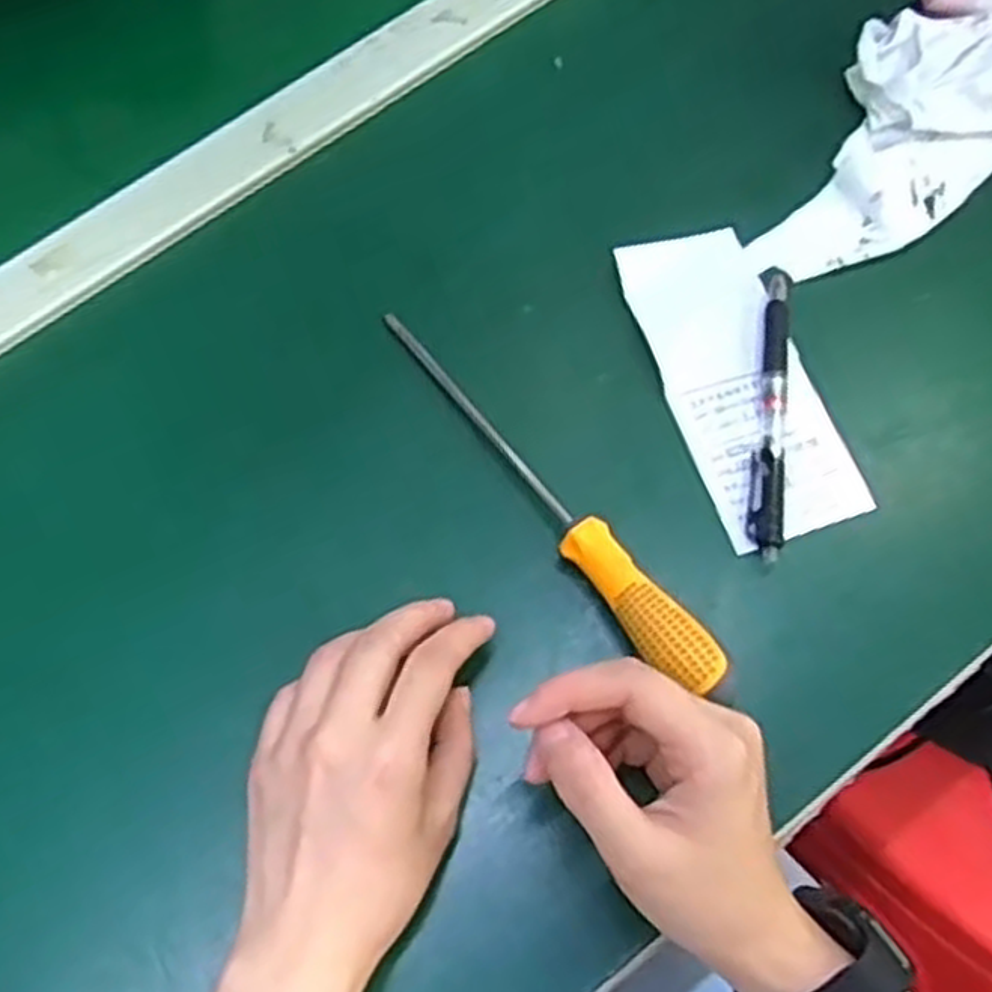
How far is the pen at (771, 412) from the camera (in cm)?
48.7
